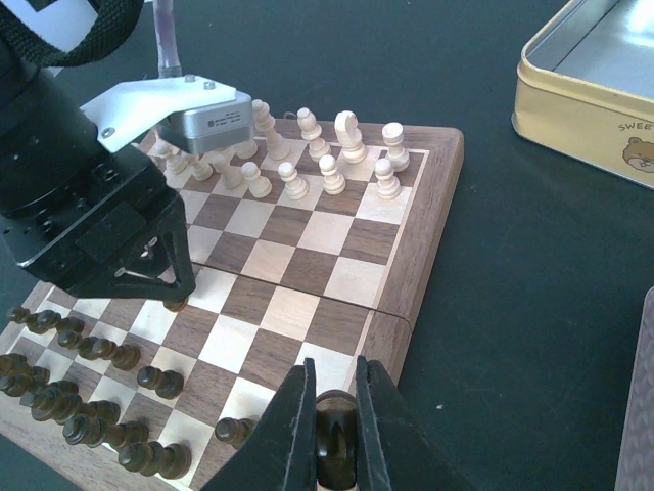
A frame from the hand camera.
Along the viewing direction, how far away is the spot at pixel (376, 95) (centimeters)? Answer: 35.3 centimeters.
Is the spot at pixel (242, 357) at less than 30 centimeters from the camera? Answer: Yep
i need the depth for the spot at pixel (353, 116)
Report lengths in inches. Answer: The camera is 10.3 inches from the spot at pixel (353, 116).
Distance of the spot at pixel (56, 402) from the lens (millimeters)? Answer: It's roughly 201 millimeters from the lens.
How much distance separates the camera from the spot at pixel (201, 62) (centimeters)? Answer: That's 47.3 centimeters.
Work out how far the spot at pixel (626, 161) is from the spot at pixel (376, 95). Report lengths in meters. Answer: It's about 0.196 meters.
